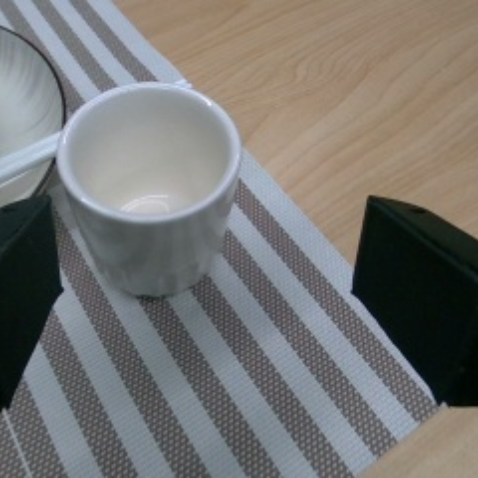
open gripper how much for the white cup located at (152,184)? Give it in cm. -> 5.8cm
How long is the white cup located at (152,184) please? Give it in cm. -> 8.6cm
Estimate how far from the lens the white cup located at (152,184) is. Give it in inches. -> 7.9in
